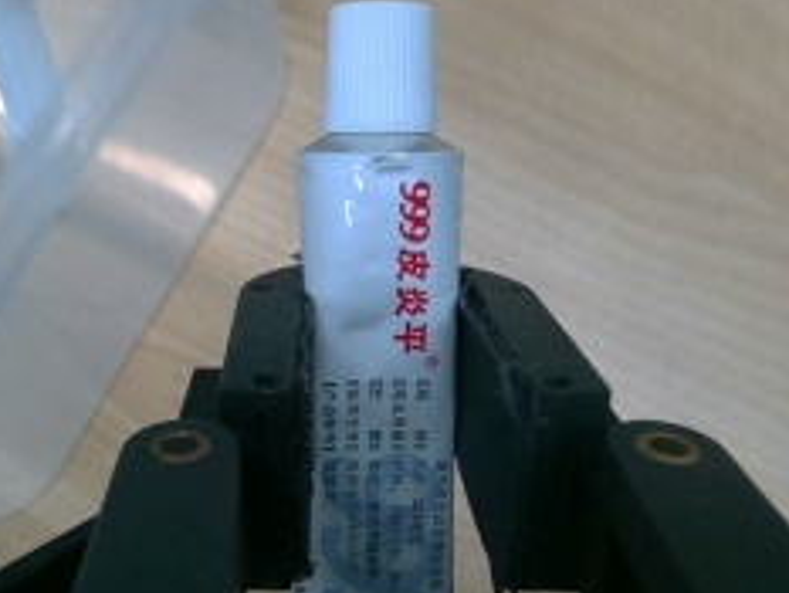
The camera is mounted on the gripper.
At what distance from the camera does the white cap appear?

9.4 cm

The white cap: how wide?

1.3 cm

How far does the camera sit from the white tube?

9.1 cm

